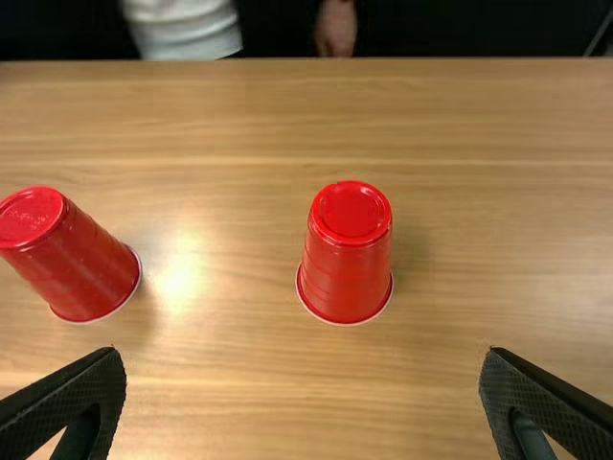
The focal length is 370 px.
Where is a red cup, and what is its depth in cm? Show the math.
Position in the image: (79, 268)
Edges: (31, 284), (94, 221)
Span in pixels = √((94 − 31)² + (284 − 221)²) = 89 px
Actual span ≈ 7.3 cm
Depth = focal length × actual span / span in pixels = 370 × 7.3 / 89 = 30.3 cm
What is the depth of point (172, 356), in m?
0.339
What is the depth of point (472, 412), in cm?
30.1
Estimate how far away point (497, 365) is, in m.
0.086
